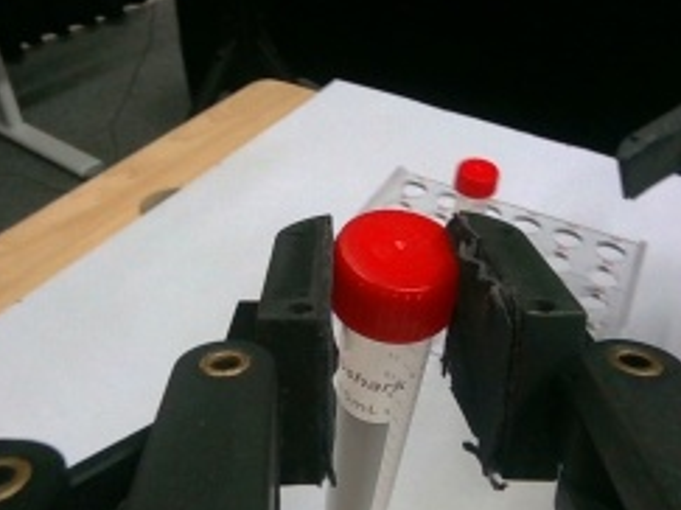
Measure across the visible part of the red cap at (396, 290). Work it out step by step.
Real span ~ 2.1 cm
Opposite edges: (396, 211), (396, 340)
Apparent span = 340 - 211 = 129 px
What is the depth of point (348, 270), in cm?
8.9
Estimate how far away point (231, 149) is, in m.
0.58
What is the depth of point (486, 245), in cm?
9.1
